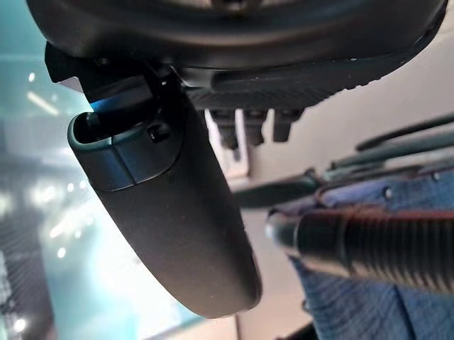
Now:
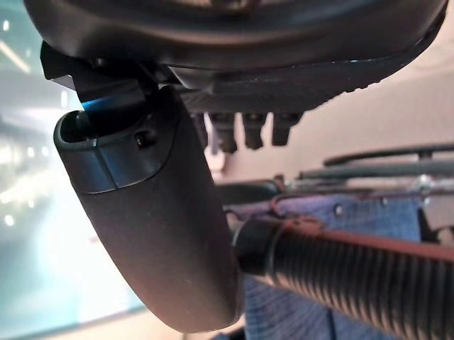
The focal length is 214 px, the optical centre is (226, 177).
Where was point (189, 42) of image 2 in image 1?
on the gripper
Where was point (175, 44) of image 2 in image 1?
on the gripper
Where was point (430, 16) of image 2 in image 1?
on the gripper
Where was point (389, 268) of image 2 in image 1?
out of view
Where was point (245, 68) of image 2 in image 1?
on the gripper
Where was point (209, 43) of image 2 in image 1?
on the gripper
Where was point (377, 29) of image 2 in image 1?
on the gripper
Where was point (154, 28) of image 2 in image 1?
on the gripper
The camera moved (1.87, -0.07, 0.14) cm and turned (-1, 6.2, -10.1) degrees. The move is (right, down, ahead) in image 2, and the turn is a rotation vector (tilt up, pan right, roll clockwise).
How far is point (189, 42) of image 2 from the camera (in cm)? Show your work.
Same point in image 1: it moves with the camera, so can't triangulate
Depth by eye ≈ 4.6 cm
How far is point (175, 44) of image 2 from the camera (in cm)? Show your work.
Same point in image 1: it moves with the camera, so can't triangulate
Depth by eye ≈ 4.6 cm
